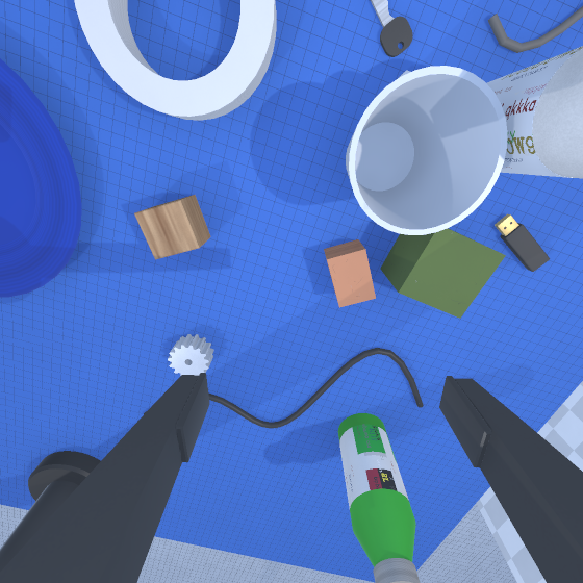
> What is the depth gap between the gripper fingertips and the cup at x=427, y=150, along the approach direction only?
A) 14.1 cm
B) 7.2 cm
A) 14.1 cm
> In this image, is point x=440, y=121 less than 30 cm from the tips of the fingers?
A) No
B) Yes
B) Yes
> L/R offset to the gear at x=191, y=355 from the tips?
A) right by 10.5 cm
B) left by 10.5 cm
B) left by 10.5 cm
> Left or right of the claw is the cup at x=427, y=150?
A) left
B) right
B) right
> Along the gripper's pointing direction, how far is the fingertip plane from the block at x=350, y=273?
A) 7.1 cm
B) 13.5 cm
B) 13.5 cm
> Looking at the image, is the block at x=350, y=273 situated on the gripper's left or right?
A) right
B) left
A) right
